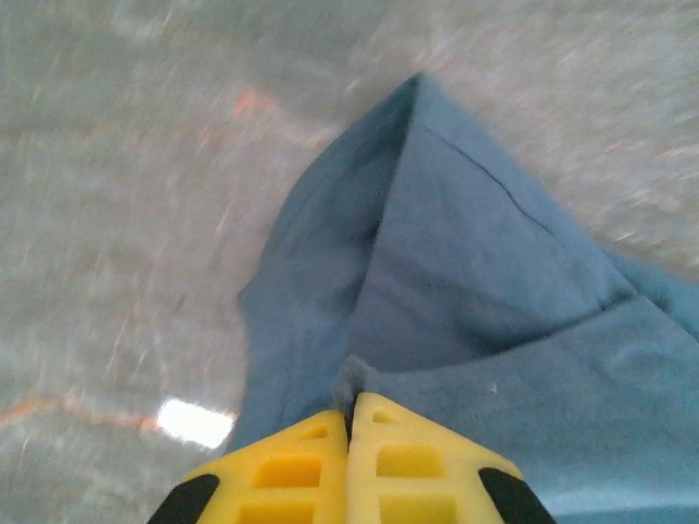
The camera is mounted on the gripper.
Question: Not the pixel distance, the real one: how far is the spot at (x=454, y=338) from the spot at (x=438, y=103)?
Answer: Best guess: 0.108 metres.

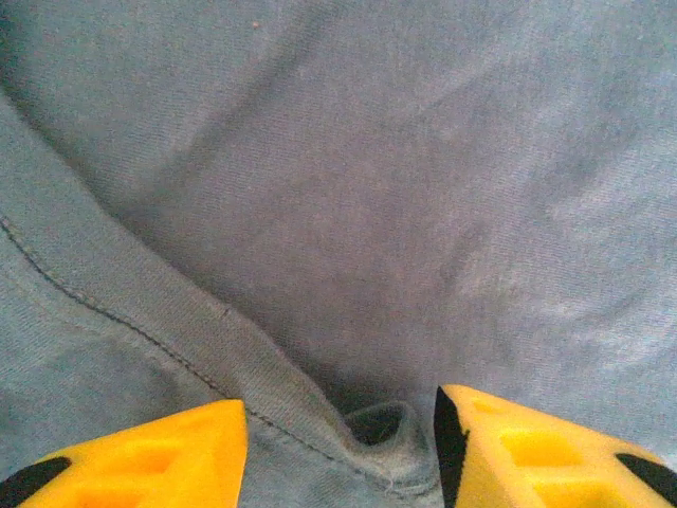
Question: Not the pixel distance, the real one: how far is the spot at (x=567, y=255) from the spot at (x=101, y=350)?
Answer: Best guess: 0.111 metres.

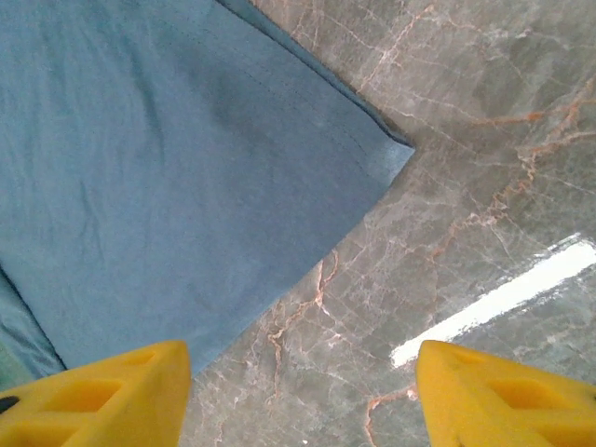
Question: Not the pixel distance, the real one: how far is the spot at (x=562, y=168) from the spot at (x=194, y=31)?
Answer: Best guess: 0.161 metres.

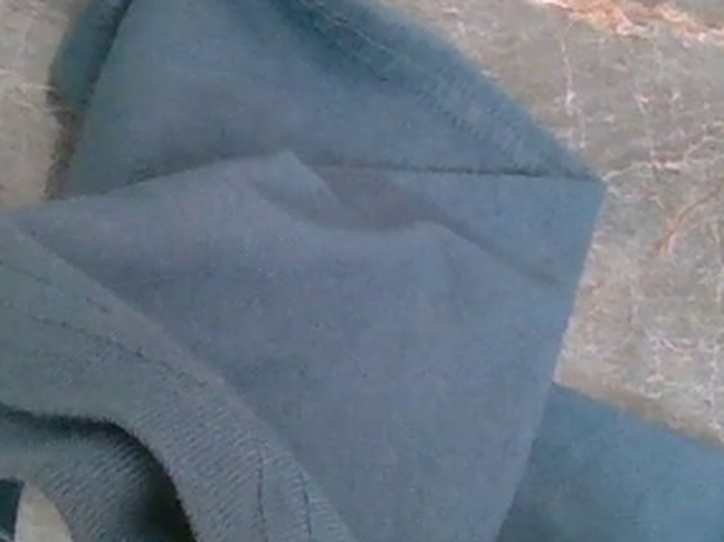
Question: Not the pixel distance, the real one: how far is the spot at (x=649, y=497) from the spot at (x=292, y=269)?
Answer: Best guess: 0.114 metres.

